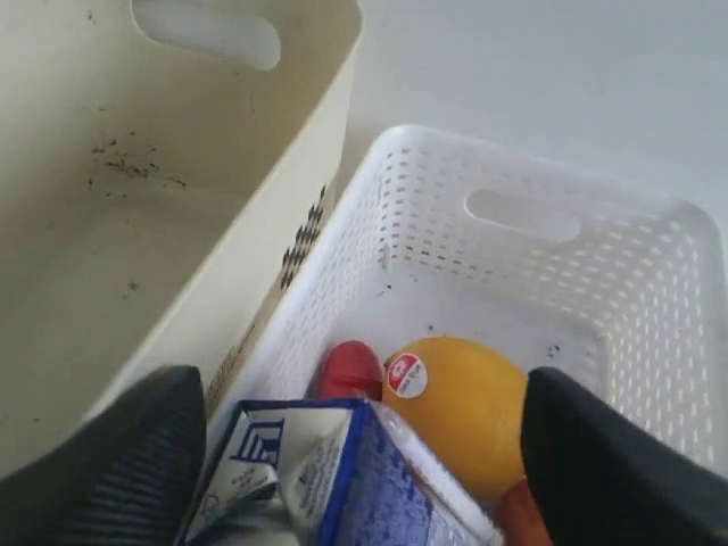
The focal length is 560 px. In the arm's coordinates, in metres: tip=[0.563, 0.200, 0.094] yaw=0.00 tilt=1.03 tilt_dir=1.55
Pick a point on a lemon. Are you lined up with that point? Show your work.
Lemon: pixel (458, 391)
Spot straight below the gripper: (363, 437)
Error right in the image ≈ 0.038 m
Error up in the image ≈ 0.039 m
Image right, in the arm's axes = (cos(yaw), sin(yaw)) = (cos(0.00), sin(0.00)) = (1.000, 0.000)
Image up, in the arm's axes = (-sin(yaw), cos(yaw)) = (0.000, 1.000)
Move = error right · image right + error up · image up = 0.038 · (1.000, 0.000) + 0.039 · (0.000, 1.000) = (0.038, 0.039) m
New position = tip + move = (0.563, 0.200) + (0.038, 0.039) = (0.601, 0.239) m
Distance to move = √(0.038² + 0.039²) = 0.054 m
Lined up (within 0.02 m)? 0.054 ≥ 0.02, so no
